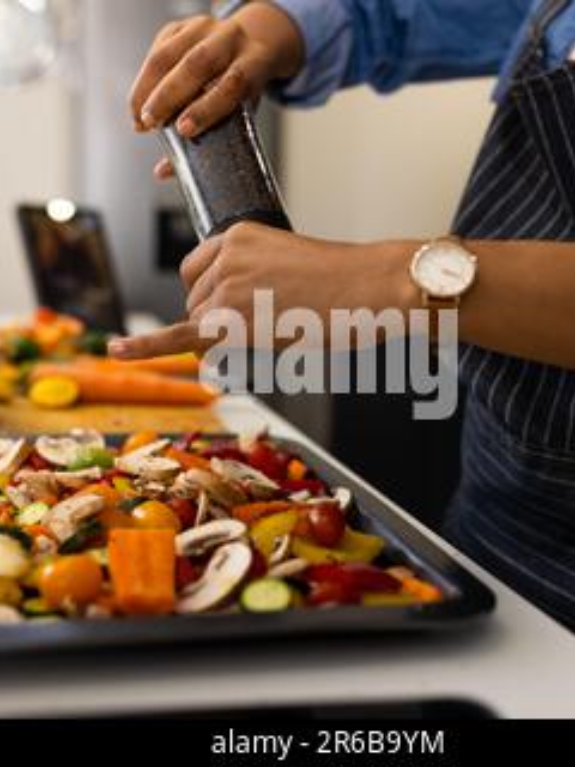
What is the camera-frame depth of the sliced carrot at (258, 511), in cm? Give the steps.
Edge pixels: (231, 513), (293, 504)
Actual size across the view ≈ 4.1 cm
Size in the image = √((293 - 231)² + (513 - 504)²) = 63 px
Focal length ≈ 1100 px
Distance from the camera = focal length · actual size / size in the image = 1100 · 4.1 / 63 = 71.6 cm
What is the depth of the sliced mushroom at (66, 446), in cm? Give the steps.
Edge pixels: (36, 453), (106, 444)
Actual size across the view ≈ 5.6 cm
Size in the image = √((106 - 36)² + (453 - 444)²) = 71 px
Distance from the camera = focal length · actual size / size in the image = 1100 · 5.6 / 71 = 86.8 cm
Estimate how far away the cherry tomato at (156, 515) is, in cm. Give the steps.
Edge pixels: (131, 513), (180, 522)
Actual size across the view ≈ 3.0 cm
Size in the image = √((180 - 131)² + (522 - 513)²) = 50 px
Distance from the camera = focal length · actual size / size in the image = 1100 · 3.0 / 50 = 66.0 cm
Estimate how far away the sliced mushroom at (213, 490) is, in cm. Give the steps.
Edge pixels: (177, 475), (244, 499)
Actual size across the view ≈ 4.7 cm
Size in the image = √((244 - 177)² + (499 - 475)²) = 71 px
Distance from the camera = focal length · actual size / size in the image = 1100 · 4.7 / 71 = 72.8 cm
